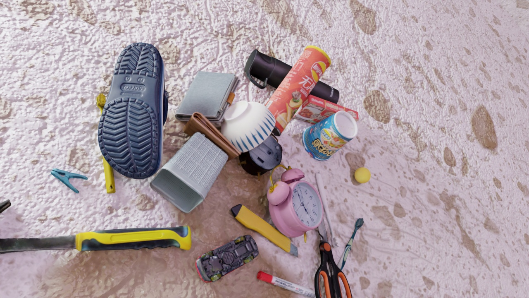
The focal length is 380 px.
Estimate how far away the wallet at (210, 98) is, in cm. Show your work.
Edge pixels: (175, 116), (238, 78)
Real span across the view: about 15.3 cm
Span in the image = sqrt((238 - 175)^2 + (116 - 78)^2) = 74 px
Distance from the camera = focal length * real span / span in the image = 380 * 15.3 / 74 = 78.6 cm
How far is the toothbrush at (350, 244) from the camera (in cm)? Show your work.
Edge pixels: (362, 218), (339, 268)
Real span across the view: about 12.4 cm
Span in the image = sqrt((362 - 339)^2 + (268 - 218)^2) = 55 px
Distance from the camera = focal length * real span / span in the image = 380 * 12.4 / 55 = 85.7 cm
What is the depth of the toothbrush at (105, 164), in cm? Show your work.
Edge pixels: (100, 93), (110, 193)
Real span across the view: about 17.7 cm
Span in the image = sqrt((110 - 100)^2 + (193 - 93)^2) = 100 px
Distance from the camera = focal length * real span / span in the image = 380 * 17.7 / 100 = 67.3 cm
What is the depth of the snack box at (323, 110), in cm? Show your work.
Edge pixels: (303, 103), (358, 120)
Real span across the view: about 14.4 cm
Span in the image = sqrt((358 - 303)^2 + (120 - 103)^2) = 58 px
Distance from the camera = focal length * real span / span in the image = 380 * 14.4 / 58 = 94.3 cm
